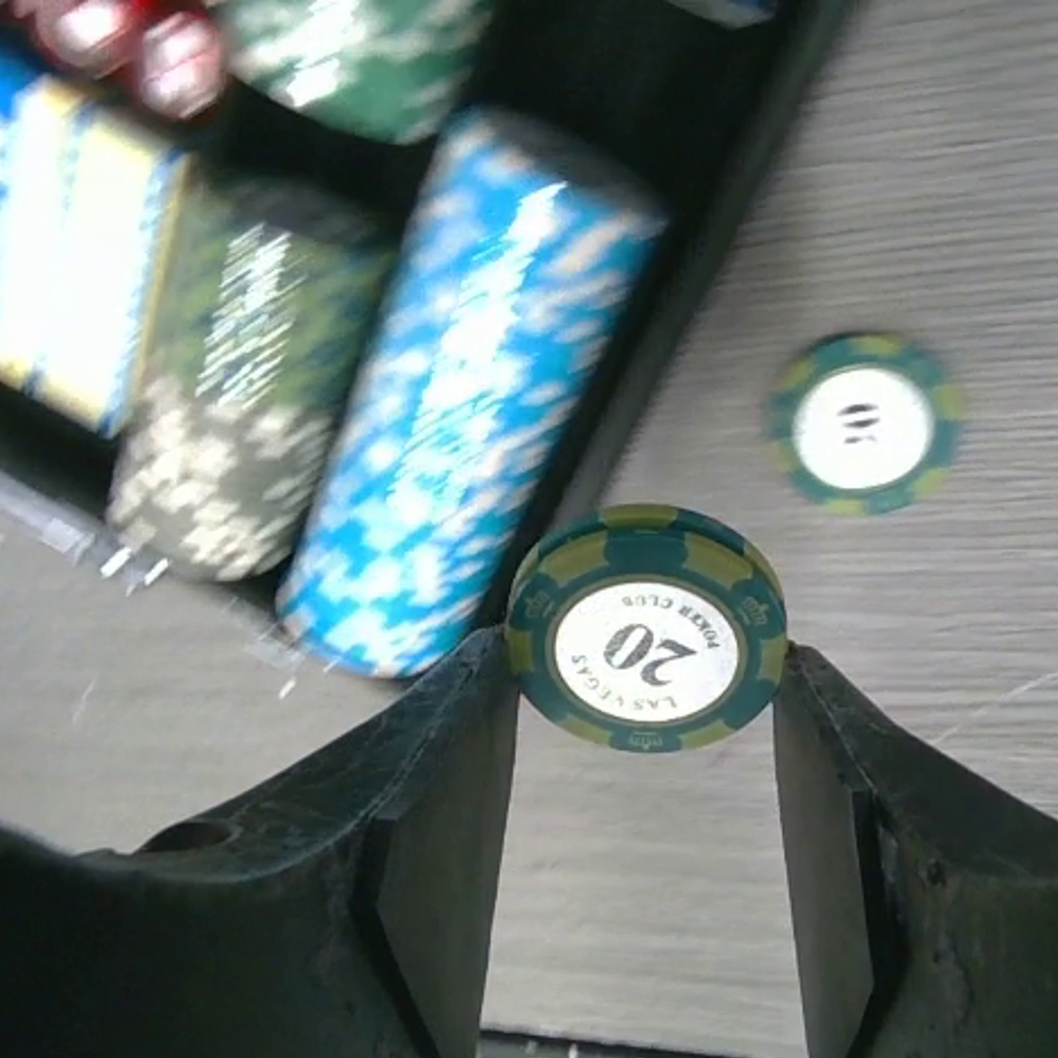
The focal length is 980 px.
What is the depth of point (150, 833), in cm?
31.8
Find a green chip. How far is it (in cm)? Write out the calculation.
Pixel: (866, 405)
Opposite edges: (789, 478), (942, 369)
Size in pixels = √((942 − 789)² + (478 − 369)²) = 188 px
True size ≈ 3.9 cm
Depth = focal length × true size / size in pixels = 980 × 3.9 / 188 = 20.3 cm
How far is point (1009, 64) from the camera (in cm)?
17.8
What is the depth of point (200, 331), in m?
0.183
